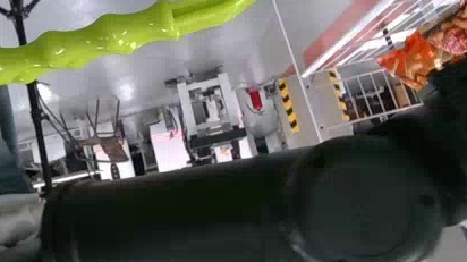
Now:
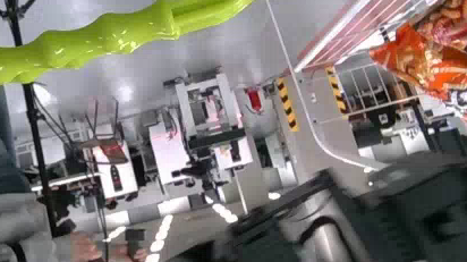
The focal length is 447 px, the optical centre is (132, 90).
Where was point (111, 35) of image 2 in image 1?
moved
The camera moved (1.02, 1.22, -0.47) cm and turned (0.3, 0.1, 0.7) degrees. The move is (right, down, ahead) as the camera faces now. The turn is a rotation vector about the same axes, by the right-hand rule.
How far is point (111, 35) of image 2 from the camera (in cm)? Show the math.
Same point in image 1: it moved, so can't triangulate
Depth ≈ 15.9 cm
